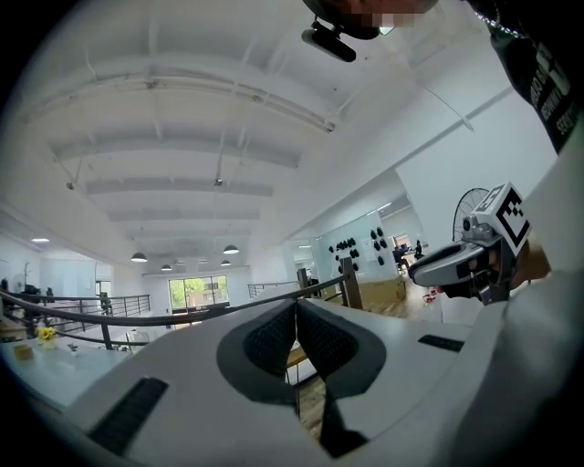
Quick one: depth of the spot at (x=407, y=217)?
5.249 m

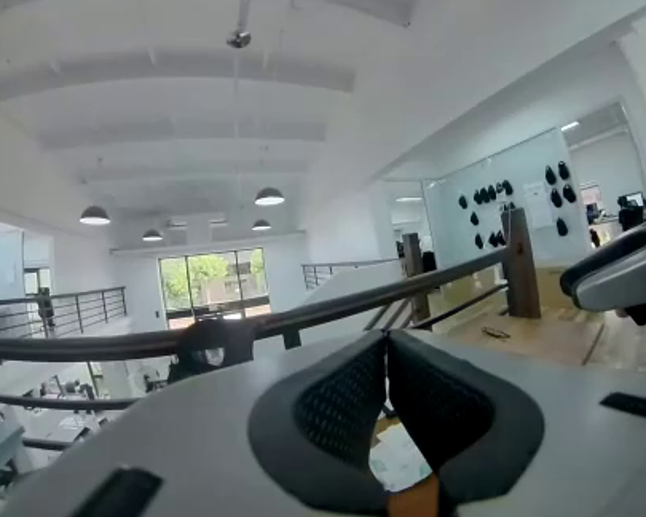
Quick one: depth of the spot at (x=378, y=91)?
2.527 m

